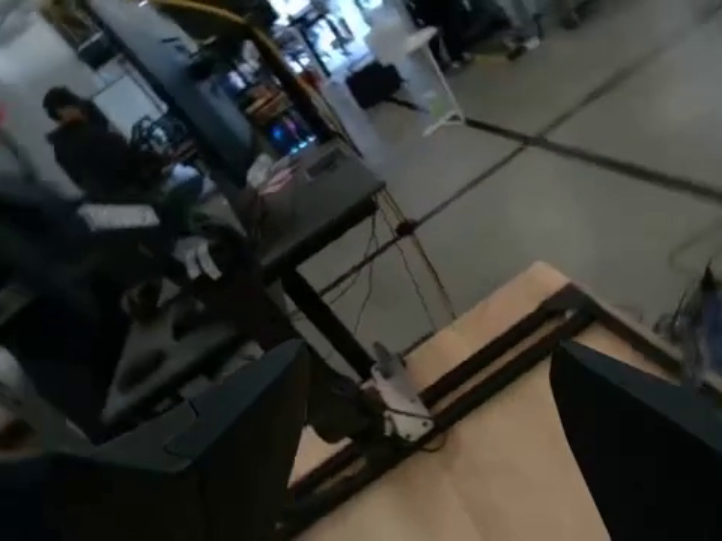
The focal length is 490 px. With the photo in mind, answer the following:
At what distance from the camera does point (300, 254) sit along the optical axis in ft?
3.205

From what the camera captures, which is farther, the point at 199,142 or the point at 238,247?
the point at 199,142

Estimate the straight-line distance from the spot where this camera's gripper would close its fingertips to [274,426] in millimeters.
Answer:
41

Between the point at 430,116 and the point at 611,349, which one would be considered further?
the point at 430,116

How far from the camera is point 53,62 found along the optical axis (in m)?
4.529

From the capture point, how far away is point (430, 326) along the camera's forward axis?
6.904 feet

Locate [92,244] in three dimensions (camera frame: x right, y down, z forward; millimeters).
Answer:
(-203, -20, 376)

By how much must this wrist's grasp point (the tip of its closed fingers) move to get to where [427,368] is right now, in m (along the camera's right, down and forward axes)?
(0.097, 0.146, 0.700)

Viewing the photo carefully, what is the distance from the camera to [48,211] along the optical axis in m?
0.324

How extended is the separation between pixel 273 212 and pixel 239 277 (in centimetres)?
61.6

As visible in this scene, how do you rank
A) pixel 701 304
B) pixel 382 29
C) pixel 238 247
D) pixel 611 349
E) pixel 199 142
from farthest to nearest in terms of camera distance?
pixel 382 29
pixel 701 304
pixel 199 142
pixel 611 349
pixel 238 247

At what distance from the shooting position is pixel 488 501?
0.595 metres

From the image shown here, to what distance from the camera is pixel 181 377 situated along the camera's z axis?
3.401ft

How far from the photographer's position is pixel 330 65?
183.32 inches

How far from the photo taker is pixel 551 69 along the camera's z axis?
3.455 m

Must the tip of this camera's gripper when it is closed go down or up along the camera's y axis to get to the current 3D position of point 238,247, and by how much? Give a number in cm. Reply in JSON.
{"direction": "up", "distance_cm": 4.5}

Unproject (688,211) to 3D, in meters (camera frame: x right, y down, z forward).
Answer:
(1.247, -0.226, 1.787)

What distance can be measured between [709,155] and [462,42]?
3.332m

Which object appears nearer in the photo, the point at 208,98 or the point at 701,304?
the point at 208,98

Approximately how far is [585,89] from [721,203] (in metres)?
1.523

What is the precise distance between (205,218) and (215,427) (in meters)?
0.505

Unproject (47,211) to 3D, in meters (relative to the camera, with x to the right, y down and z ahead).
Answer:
(-0.203, -0.038, 0.322)

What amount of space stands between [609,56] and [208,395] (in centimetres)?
374.8

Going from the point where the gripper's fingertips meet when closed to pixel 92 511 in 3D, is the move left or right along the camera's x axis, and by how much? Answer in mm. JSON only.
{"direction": "left", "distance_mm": 37}

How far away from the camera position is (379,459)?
2.327 feet

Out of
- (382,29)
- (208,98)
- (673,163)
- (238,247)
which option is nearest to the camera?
(238,247)

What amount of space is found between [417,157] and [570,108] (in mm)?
1118
